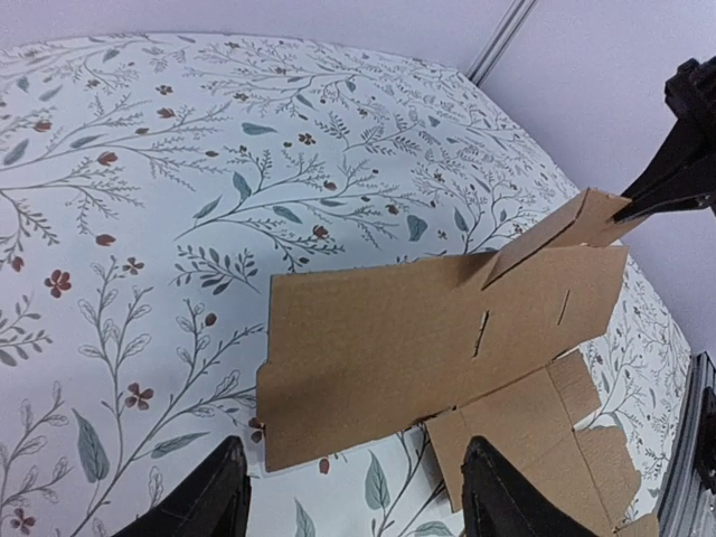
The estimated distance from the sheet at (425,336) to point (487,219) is 23.9 centimetres.
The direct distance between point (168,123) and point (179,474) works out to 25.6 centimetres.
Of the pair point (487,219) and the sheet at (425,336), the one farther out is point (487,219).
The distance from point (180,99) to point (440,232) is 26.1 centimetres.
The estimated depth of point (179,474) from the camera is 14.2 centimetres.
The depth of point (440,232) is 32.6 centimetres.
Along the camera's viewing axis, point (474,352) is 20.7 centimetres out.
